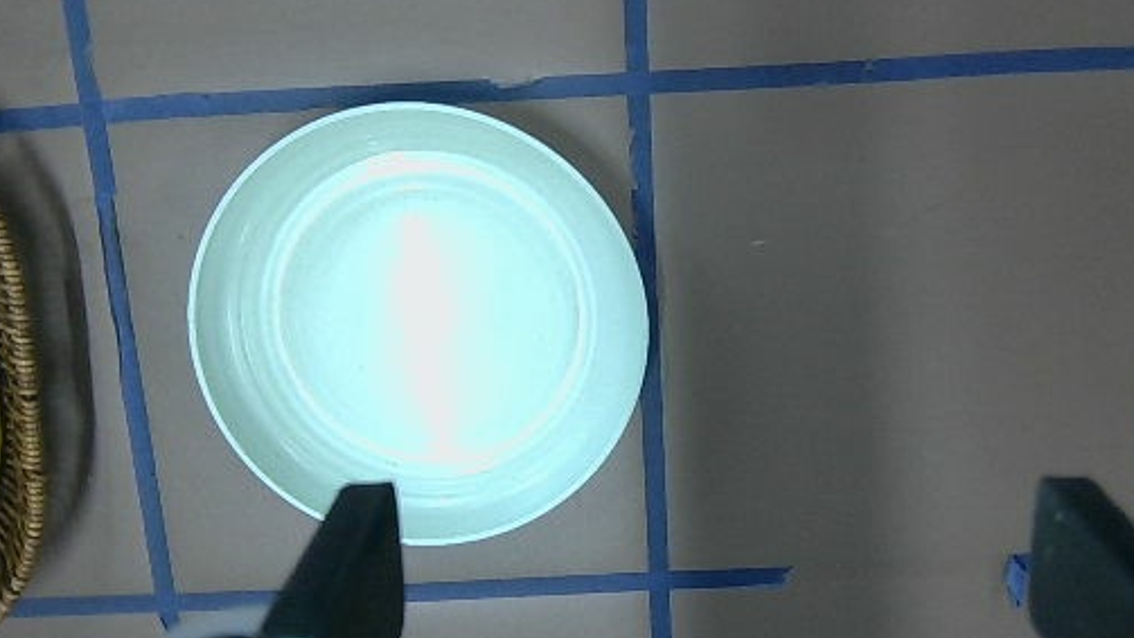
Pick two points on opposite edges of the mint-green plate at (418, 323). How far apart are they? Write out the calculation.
Physical span ≈ 19.9 cm
Edge pixels: (198, 253), (639, 390)
Span in pixels = √((639 - 198)² + (390 - 253)²) = 462 px
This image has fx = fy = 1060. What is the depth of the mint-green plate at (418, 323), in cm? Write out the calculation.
Distance from the camera = focal length · physical span / span in pixels = 1060 · 19.9 / 462 = 45.7 cm
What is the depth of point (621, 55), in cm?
45.6
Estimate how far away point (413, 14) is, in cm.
45.1
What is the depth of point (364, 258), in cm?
46.6
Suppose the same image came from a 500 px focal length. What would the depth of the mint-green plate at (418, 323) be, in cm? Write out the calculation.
Distance from the camera = focal length · physical span / span in pixels = 500 · 19.9 / 462 = 21.5 cm
